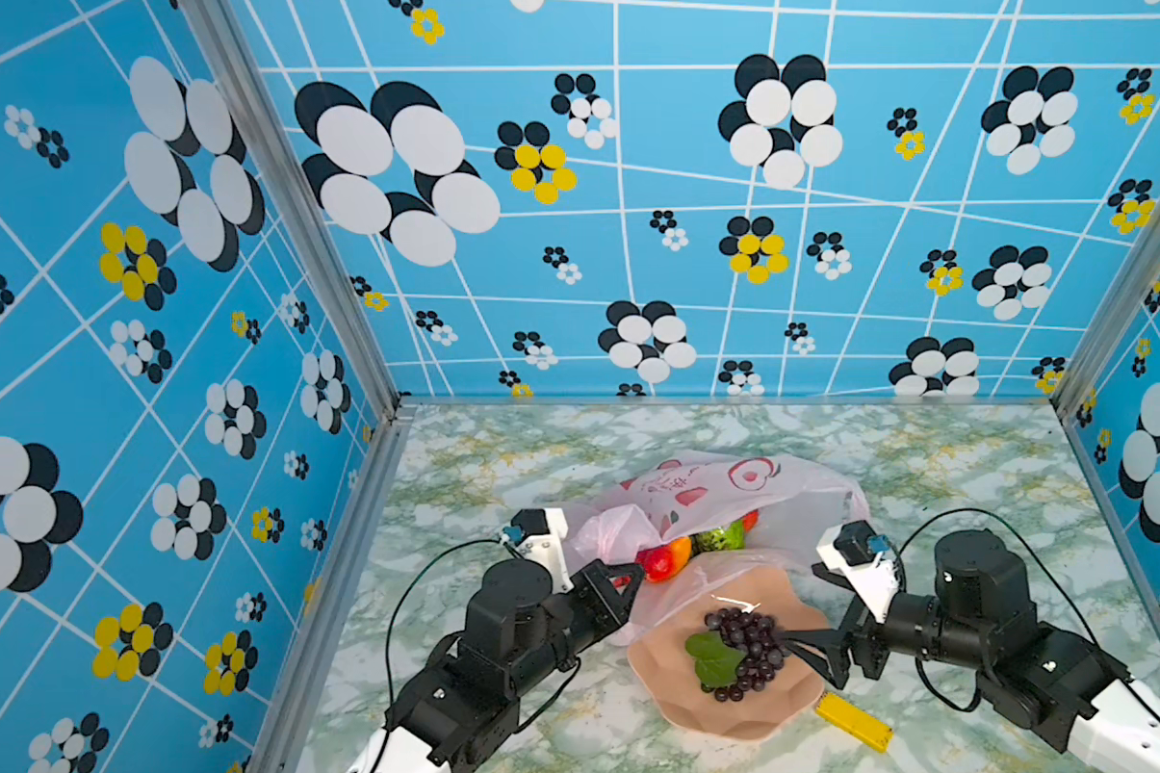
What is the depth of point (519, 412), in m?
1.219
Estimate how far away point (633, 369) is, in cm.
122.3
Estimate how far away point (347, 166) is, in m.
0.952
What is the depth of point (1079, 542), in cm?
104.5
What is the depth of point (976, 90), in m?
0.874
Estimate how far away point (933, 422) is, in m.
1.198
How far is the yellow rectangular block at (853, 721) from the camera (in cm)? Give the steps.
Physical span: about 10.0 cm
Edge pixels: (815, 702), (891, 740)
Apparent span = sqrt((891 - 815)^2 + (740 - 702)^2) = 85 px
Focal length: about 710 px
Depth = focal length * physical span / apparent span = 710 * 10.0 / 85 = 83.5 cm
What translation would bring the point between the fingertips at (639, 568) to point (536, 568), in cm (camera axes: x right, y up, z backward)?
-7.6, 2.4, 16.6
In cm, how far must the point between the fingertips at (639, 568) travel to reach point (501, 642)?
23.0
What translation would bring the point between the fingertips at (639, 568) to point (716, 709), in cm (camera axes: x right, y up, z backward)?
8.8, -18.9, -10.6
